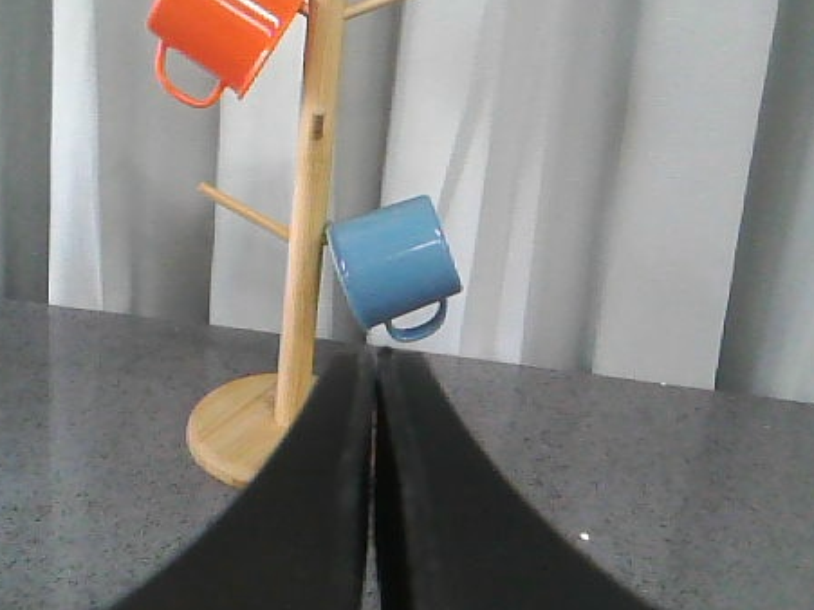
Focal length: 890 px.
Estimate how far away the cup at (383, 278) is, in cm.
53.7
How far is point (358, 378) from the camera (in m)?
0.104
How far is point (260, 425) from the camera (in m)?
0.572
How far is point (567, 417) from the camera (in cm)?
64.1
